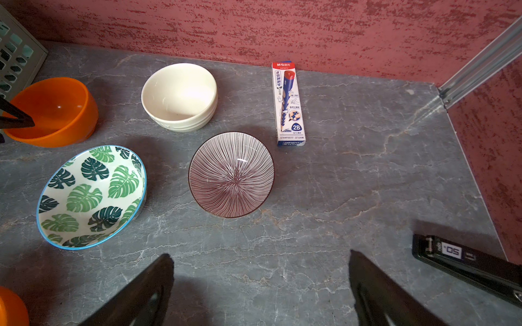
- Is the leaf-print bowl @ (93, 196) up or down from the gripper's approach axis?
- down
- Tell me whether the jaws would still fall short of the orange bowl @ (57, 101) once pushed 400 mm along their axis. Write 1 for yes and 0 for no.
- 0
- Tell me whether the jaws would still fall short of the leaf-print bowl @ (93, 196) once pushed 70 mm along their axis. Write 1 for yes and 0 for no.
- 1
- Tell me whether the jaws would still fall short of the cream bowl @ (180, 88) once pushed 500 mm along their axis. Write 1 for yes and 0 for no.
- 0
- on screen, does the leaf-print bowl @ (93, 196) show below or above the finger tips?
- above
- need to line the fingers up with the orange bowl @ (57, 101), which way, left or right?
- left
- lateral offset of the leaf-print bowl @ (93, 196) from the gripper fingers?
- 23.9 cm left
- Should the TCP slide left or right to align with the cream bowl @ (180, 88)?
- left
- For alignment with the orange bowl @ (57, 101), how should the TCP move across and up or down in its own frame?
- 34.2 cm left, 3.3 cm up
